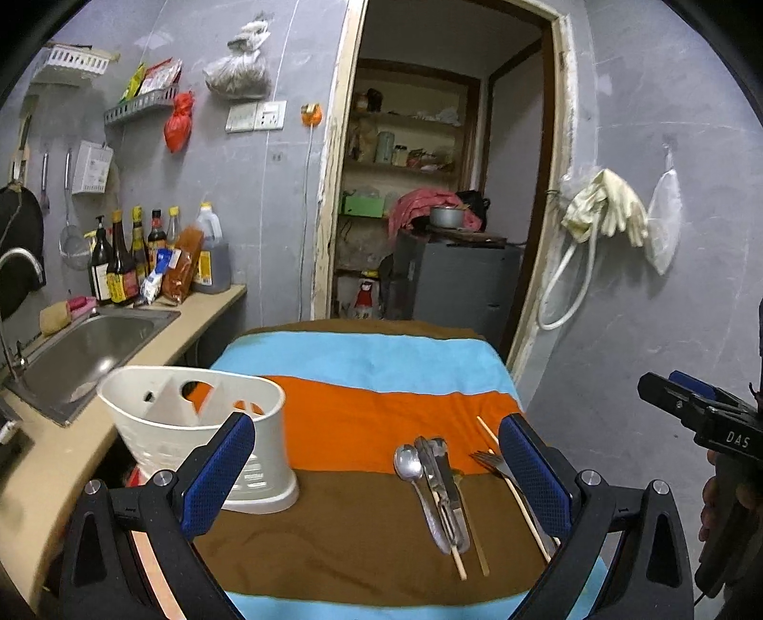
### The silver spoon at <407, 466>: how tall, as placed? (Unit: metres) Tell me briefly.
It's 0.017 m tall.

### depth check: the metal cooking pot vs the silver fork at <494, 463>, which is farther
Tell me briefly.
The metal cooking pot sits farther back.

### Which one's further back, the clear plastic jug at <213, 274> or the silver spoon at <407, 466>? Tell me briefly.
The clear plastic jug, I'd say.

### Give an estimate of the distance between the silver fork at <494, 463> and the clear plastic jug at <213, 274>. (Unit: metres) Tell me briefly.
0.768 m or so.

